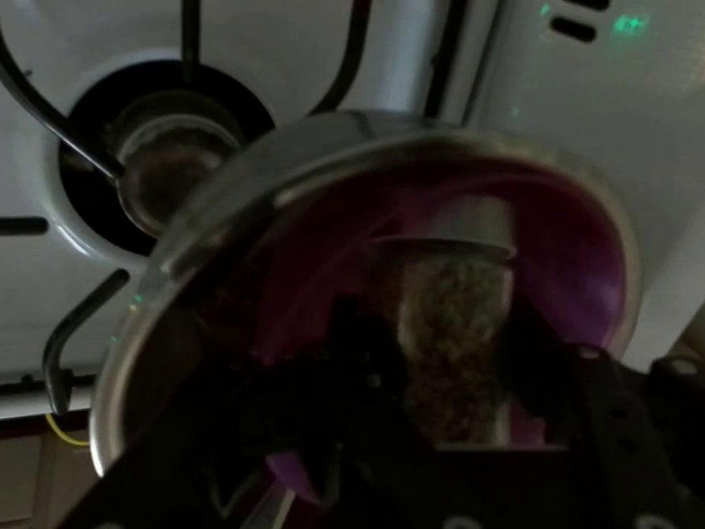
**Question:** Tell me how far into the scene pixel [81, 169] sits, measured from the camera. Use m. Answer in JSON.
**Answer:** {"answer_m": 0.239}

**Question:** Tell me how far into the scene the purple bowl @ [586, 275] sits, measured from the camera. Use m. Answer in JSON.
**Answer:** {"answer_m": 0.175}

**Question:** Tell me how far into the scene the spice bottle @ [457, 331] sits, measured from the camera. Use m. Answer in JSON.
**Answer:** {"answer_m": 0.145}

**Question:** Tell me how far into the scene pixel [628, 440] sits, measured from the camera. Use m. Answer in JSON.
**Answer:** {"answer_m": 0.091}

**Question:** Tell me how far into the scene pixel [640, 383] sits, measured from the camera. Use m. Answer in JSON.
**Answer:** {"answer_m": 0.125}

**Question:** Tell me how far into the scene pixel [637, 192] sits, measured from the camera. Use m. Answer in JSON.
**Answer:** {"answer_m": 0.213}

